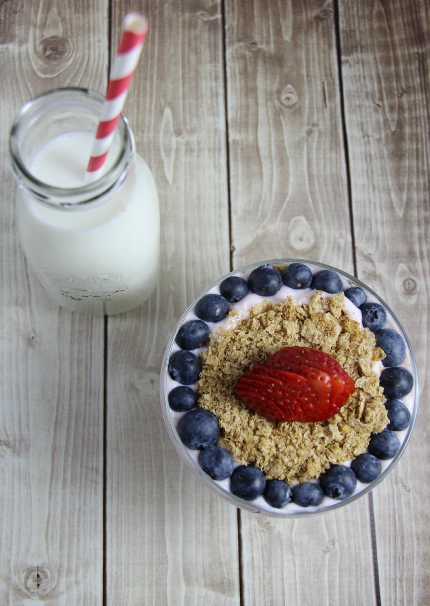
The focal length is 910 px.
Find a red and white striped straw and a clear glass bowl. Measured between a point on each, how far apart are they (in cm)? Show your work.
Red and white striped straw: pixel (117, 90), depth: about 30.4 cm
Clear glass bowl: pixel (225, 484), depth: about 36.0 cm
Offset in the image plane: about 14.8 cm
Depth offset = 36.0 - 30.4 = 5.6 cm
Total distance = sqrt(offset in the image plane^2 + depth offset^2) = sqrt(14.8^2 + 5.6^2) = 15.8 cm
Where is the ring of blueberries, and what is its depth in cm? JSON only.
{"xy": [207, 424], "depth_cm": 35.8}
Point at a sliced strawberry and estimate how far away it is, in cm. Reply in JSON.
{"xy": [296, 385], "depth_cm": 35.0}
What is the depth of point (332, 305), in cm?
37.6
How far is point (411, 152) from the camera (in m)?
0.479
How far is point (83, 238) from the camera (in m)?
0.359
